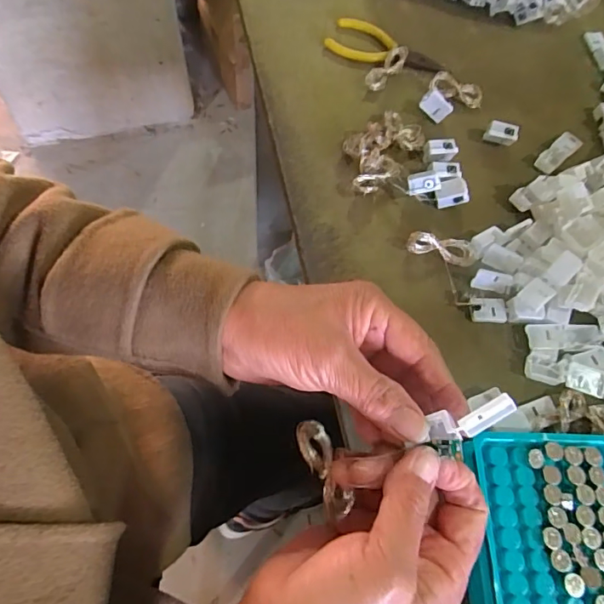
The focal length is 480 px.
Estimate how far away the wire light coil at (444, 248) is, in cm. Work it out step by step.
Opposite edges: (406, 242), (476, 256)
Physical size parallel to the image plane ~ 5.7 cm
Size in pixels = sqrt((476 - 406)**2 + (256 - 242)**2) = 71 px
Depth = focal length * physical size / size in pixels = 480 * 5.7 / 71 = 38.5 cm
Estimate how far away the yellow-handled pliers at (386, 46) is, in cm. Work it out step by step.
Opposite edges: (326, 38), (435, 74)
Physical size parallel to the image plane ~ 11.6 cm
Size in pixels = sqrt((435 - 326)**2 + (74 - 38)**2) = 115 px
Depth = focal length * physical size / size in pixels = 480 * 11.6 / 115 = 48.4 cm
